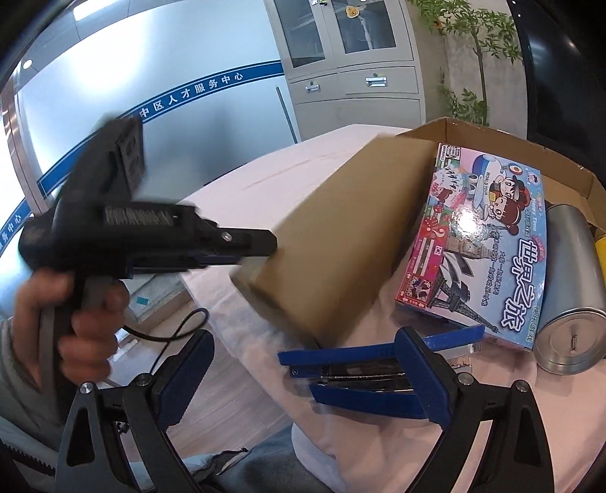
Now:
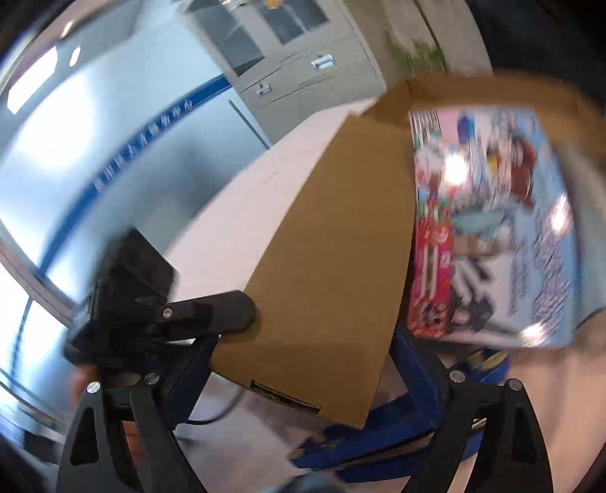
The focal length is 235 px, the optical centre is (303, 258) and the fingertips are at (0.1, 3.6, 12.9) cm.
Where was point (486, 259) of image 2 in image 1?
[470, 259]
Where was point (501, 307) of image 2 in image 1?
[476, 297]
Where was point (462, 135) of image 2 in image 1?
[475, 169]
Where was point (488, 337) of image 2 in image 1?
[463, 317]
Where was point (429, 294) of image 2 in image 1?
[420, 272]
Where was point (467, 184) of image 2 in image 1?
[468, 202]
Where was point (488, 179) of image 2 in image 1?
[486, 203]
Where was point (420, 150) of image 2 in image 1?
[440, 170]
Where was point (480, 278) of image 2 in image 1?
[463, 271]
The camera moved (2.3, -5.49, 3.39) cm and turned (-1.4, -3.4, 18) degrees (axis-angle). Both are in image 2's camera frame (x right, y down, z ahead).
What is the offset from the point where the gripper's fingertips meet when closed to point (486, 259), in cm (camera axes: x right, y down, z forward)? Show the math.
In image 1: (470, 259)
Lens distortion: too large to triangulate
Estimated depth ≈ 13.3 cm
Right of the camera ≈ 13.3 cm
Down from the camera ≈ 0.1 cm
Offset = (right, down, depth) - fingertips = (13.3, 0.1, 13.3) - (0.1, 3.6, 12.9) = (13.2, -3.5, 0.4) cm
Between the fingers? no
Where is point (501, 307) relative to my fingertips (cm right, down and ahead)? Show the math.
In image 1: (476, 297)
Lens distortion: too large to triangulate
Estimated depth ≈ 11.8 cm
Right of the camera ≈ 13.9 cm
Down from the camera ≈ 3.4 cm
Offset = (right, down, depth) - fingertips = (13.9, 3.4, 11.8) - (0.1, 3.6, 12.9) = (13.8, -0.2, -1.1) cm
Between the fingers? no
